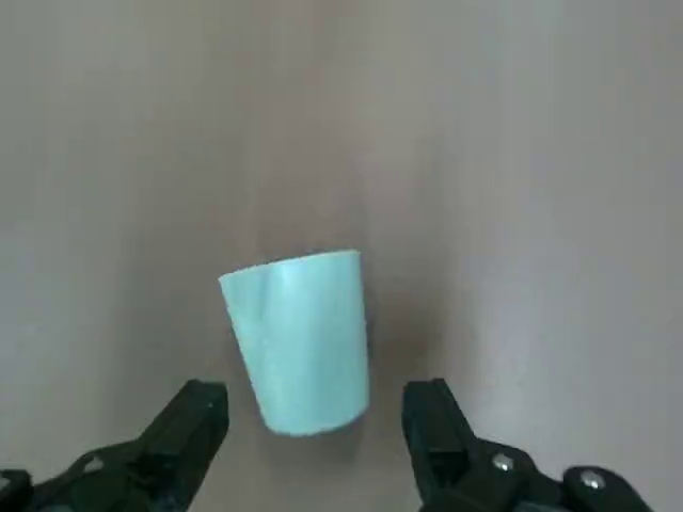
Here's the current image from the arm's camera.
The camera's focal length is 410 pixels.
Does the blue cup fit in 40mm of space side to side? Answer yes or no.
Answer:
No.
